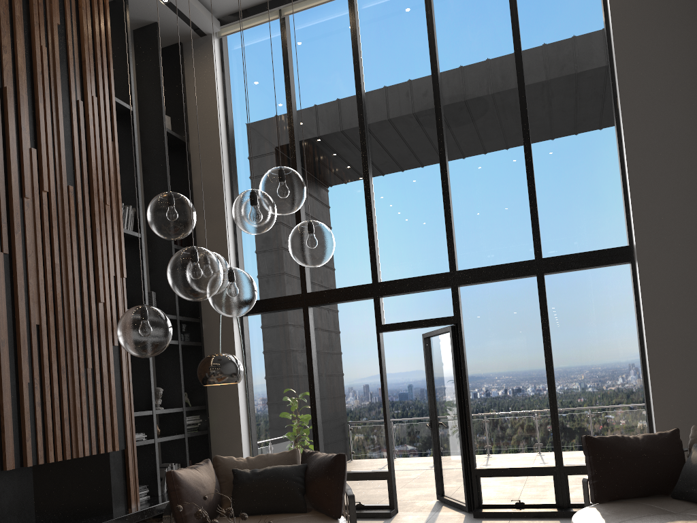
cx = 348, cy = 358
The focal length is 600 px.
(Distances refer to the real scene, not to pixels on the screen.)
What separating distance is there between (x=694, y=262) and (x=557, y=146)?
68.5 inches

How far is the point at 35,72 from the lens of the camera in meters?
4.90

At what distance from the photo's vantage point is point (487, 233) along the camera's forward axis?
620cm

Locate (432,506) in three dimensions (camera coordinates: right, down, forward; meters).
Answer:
(0.94, 1.66, 6.68)

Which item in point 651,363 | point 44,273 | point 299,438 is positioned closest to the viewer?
point 44,273

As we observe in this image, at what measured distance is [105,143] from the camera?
5.59 m

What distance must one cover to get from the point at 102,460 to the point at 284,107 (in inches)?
177

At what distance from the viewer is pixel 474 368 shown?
6.23 m

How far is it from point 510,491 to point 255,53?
5865mm

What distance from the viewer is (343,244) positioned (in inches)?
266

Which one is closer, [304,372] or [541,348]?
[541,348]

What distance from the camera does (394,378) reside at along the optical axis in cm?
2454

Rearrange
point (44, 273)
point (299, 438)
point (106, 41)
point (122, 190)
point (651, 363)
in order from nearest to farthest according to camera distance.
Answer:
point (44, 273)
point (651, 363)
point (106, 41)
point (122, 190)
point (299, 438)

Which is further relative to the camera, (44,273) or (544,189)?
(544,189)

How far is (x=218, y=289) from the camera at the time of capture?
262 cm

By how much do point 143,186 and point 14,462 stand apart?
367 cm

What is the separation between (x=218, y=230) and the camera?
23.1 ft

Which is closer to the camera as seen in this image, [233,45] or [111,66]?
[111,66]

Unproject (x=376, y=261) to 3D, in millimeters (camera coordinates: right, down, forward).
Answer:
(309, -1057, 6517)

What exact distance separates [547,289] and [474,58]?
2.57 meters

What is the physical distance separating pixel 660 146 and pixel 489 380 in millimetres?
2658

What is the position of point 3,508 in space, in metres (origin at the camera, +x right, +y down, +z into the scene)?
(-2.76, 1.20, 4.77)

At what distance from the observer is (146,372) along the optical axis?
20.2 feet
